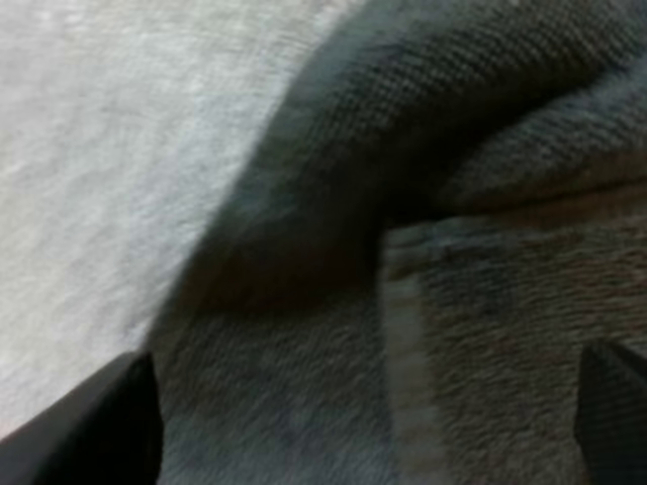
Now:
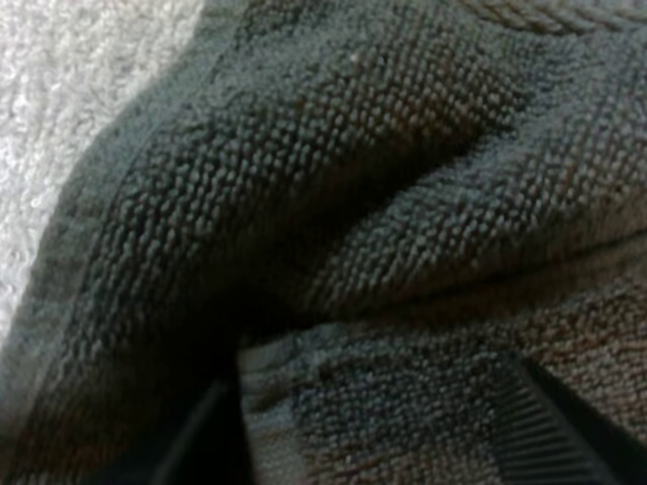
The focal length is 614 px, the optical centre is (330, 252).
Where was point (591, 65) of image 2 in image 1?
out of view
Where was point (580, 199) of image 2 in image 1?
out of view
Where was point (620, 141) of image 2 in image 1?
out of view
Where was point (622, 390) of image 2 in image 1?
out of view
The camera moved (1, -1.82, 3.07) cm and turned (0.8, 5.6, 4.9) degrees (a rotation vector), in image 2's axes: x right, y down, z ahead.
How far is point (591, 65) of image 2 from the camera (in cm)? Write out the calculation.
Match in image 1: out of view, so can't triangulate
Depth by eye ≈ 11.3 cm
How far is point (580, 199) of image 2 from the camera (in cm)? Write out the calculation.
Match in image 1: out of view, so can't triangulate
Depth by eye ≈ 10.9 cm
